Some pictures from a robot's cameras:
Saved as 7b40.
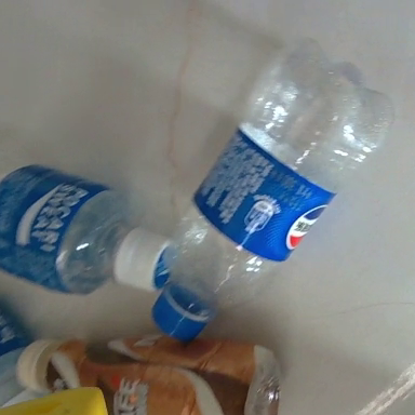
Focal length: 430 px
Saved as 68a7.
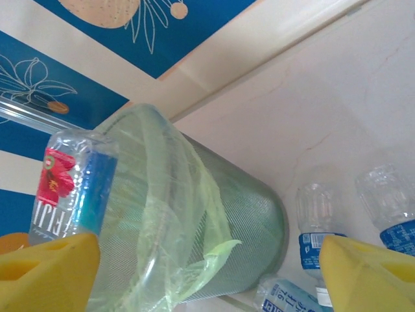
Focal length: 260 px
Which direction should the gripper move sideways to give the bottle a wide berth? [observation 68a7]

right

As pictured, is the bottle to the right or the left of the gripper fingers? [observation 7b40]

right

